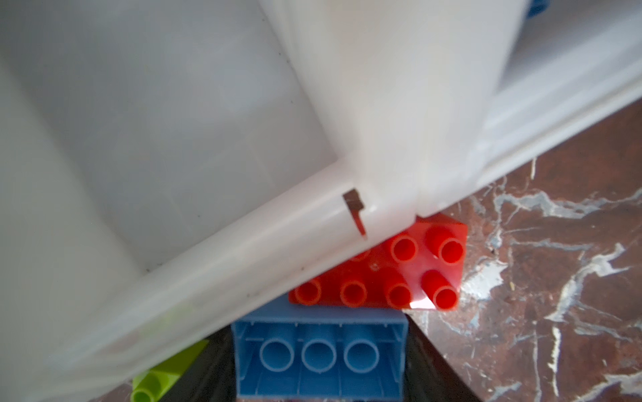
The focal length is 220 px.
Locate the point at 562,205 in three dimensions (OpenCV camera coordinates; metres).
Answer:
(0.105, 0.002, 0.097)

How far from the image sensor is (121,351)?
6.4 centimetres

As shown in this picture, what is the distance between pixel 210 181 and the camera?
0.310ft

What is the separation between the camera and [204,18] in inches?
3.37

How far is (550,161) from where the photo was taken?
0.308ft

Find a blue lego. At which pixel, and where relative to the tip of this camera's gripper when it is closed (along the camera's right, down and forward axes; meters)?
(318,358), offset (0.000, 0.003, -0.012)

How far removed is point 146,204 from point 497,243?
6.05 inches

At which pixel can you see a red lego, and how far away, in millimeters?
(400, 275), 81 millimeters

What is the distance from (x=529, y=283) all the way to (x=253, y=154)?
0.438 ft

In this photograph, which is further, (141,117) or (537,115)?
(141,117)

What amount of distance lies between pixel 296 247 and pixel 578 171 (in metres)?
0.12

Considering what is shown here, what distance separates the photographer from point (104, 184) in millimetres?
95

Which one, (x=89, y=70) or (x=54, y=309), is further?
(x=89, y=70)

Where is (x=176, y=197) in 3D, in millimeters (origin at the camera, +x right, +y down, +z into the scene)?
(-61, -1, 96)

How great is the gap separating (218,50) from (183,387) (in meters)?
0.10

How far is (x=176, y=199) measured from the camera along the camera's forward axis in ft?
0.31

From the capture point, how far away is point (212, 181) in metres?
0.09

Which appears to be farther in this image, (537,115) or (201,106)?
(201,106)

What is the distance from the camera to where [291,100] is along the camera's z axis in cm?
8.9
